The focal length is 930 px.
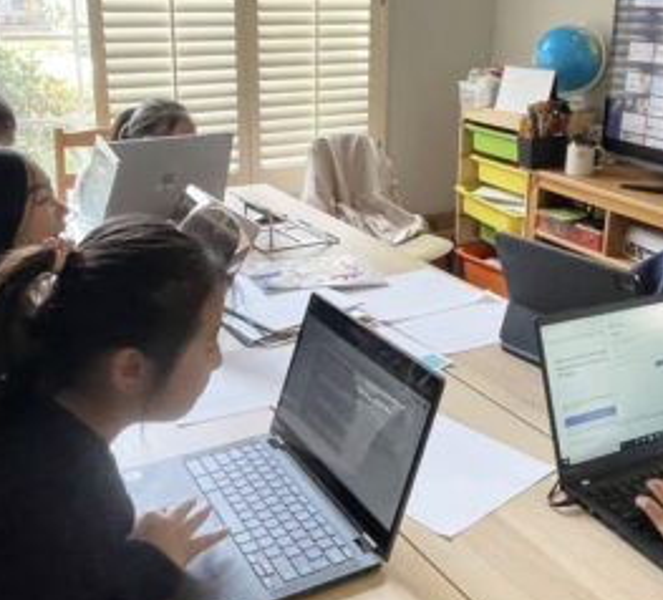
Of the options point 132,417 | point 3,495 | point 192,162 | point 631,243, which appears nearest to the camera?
point 3,495

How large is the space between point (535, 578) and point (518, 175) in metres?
2.84

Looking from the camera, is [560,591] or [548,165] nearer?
[560,591]

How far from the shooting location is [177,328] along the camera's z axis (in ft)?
3.29

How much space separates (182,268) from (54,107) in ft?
9.31

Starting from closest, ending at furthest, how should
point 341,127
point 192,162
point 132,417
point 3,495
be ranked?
point 3,495 → point 132,417 → point 192,162 → point 341,127

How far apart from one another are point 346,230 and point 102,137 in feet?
3.25

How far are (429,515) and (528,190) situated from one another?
2.62 meters

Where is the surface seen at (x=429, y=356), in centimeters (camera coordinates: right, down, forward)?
(17, 10, 162)

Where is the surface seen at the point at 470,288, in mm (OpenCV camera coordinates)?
(302, -18, 2032)

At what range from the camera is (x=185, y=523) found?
0.98 m

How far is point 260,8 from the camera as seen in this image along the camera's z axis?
373 centimetres

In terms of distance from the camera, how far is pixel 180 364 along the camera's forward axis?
3.33 ft

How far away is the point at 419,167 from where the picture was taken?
4236 millimetres

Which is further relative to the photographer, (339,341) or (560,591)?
(339,341)

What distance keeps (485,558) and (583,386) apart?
0.25 meters

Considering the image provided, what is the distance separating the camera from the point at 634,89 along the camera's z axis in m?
3.35

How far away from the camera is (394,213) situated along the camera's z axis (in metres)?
3.58

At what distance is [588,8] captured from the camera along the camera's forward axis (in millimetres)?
3724

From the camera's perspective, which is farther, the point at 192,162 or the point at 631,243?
the point at 631,243

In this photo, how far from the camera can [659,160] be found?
3.25m

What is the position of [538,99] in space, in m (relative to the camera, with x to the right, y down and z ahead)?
(0.77, -0.72, 3.57)

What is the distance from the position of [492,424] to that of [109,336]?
0.62 meters
